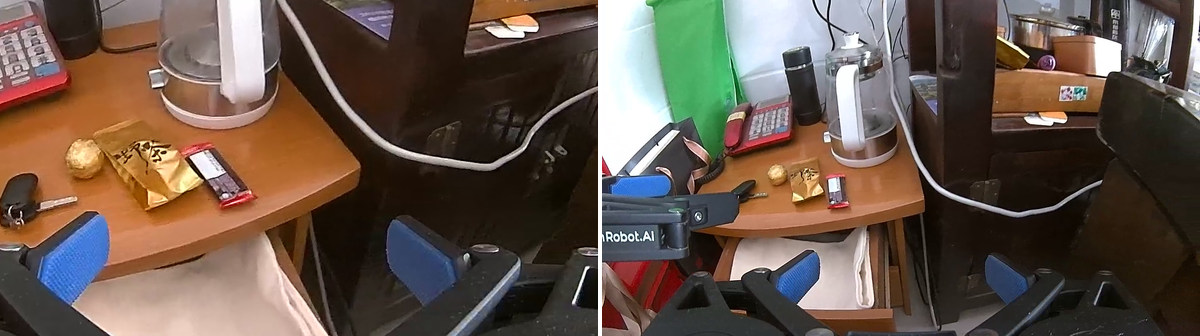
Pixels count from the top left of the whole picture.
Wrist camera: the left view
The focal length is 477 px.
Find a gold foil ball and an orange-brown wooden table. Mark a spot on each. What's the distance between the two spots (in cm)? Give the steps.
Gold foil ball: pixel (84, 157), depth ~ 43.0 cm
Orange-brown wooden table: pixel (278, 163), depth ~ 47.2 cm
Gap in the image plane ~ 18.5 cm
Depth gap = 47.2 - 43.0 = 4.2 cm
Total distance = sqrt(gap in the image plane**2 + depth gap**2) = sqrt(18.5**2 + 4.2**2) = 19.0 cm
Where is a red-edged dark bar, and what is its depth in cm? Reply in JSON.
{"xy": [217, 175], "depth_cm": 44.2}
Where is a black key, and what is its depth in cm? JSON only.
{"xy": [19, 200], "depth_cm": 38.7}
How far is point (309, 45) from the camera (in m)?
0.479
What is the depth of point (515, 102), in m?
0.513
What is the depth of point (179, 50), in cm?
47.9
